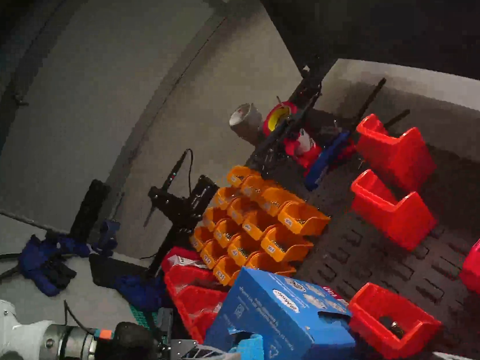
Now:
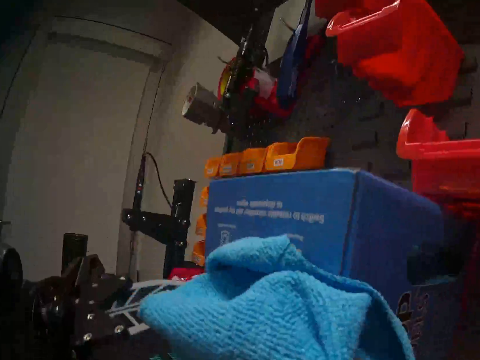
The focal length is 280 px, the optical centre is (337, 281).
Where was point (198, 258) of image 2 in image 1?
[198, 245]
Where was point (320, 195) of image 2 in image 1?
[296, 339]
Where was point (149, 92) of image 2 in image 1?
[204, 32]
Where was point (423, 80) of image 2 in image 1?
[396, 241]
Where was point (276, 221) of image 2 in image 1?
[272, 329]
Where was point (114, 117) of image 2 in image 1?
[162, 42]
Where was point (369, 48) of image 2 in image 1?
[370, 215]
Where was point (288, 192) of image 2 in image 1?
[283, 322]
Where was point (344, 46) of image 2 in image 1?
[357, 202]
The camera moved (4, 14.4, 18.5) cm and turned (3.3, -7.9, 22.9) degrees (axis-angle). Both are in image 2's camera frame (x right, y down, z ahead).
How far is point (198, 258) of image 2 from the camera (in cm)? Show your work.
Same point in image 1: (198, 245)
Lens distortion: small
With the camera's turn undone = (198, 245) rotated by (-3.3, 7.9, -22.9) degrees = (243, 309)
Parallax in y = 309 − 258 = 51 px
Pixels from centre = 309 − 281 = 28 px
Depth = (focal length × move down − pixels from centre × move ahead) / parallax = (280 × 14.4 − 28 × 18.5) / 51 = (4032 − 518) / 51 = 3514 / 51 = 68.9 cm
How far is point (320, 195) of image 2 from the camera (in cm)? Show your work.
Same point in image 1: (296, 339)
Lens distortion: small
With the camera's turn undone = (296, 339) rotated by (-3.3, 7.9, -22.9) degrees = (363, 359)
Parallax in y = 359 − 195 = 164 px
Pixels from centre = 359 − 281 = 78 px
Depth = (focal length × move down − pixels from centre × move ahead) / parallax = (280 × 14.4 − 78 × 18.5) / 164 = (4032 − 1443) / 164 = 2589 / 164 = 15.8 cm
